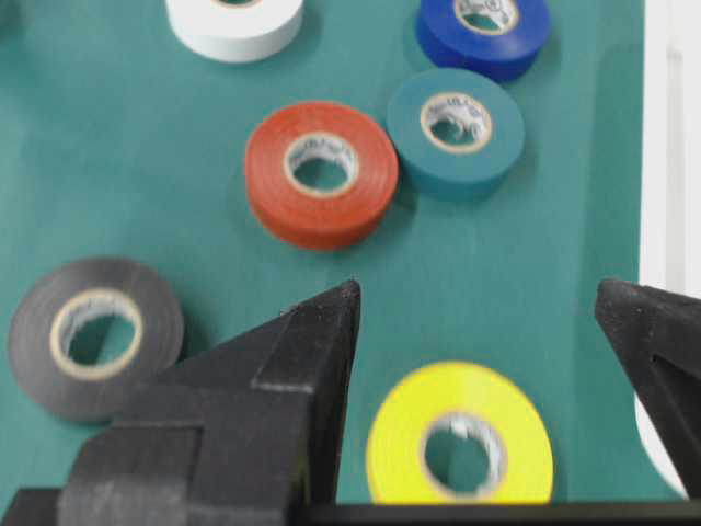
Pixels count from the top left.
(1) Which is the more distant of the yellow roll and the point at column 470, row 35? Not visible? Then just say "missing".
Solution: point at column 470, row 35
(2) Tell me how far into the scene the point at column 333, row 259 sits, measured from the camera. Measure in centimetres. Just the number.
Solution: 34.3
